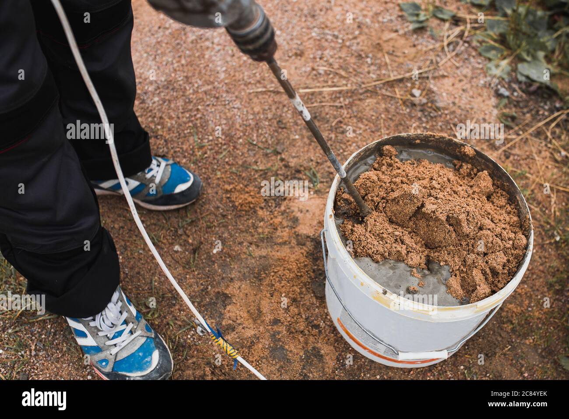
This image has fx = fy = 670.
How far away does the bucket rim sit from the point where this was shot, in mm? Digits only.
1000

Edge to edge, how wide is the bucket handle, in mm? Digits only.
261

hey which is further back, the white plastic bucket or the sneaker at 156,186
sneaker

the metal mixing shaft, width
Use mm. Digits only.
12

Looking at the picture, what's the actual width of the bucket rim, in mm? Digits only.
320

Grasp planning: width of the white plastic bucket, in mm? Digits only.
292

